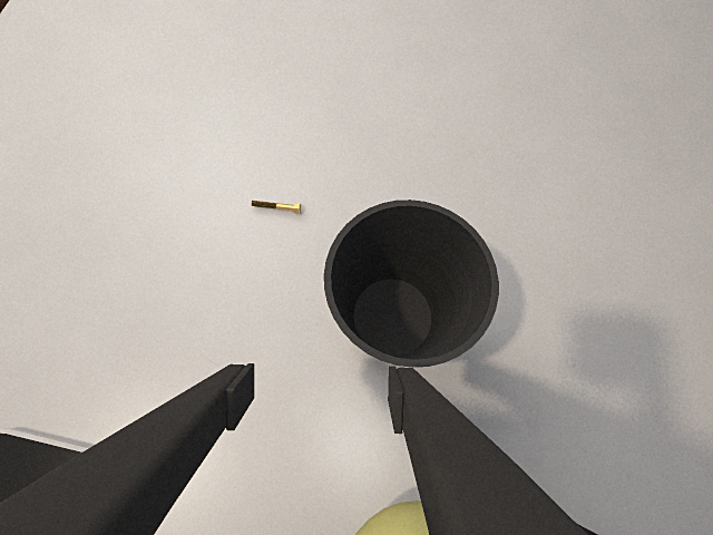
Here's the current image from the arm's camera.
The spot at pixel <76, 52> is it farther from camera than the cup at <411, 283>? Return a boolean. True
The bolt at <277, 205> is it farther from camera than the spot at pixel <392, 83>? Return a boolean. False
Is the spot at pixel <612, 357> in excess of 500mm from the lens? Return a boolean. False
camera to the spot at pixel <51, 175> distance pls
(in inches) Its depth is about 10.5in.
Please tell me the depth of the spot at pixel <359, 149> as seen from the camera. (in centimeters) 28.0cm or so.
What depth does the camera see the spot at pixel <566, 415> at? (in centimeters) 22.6cm.
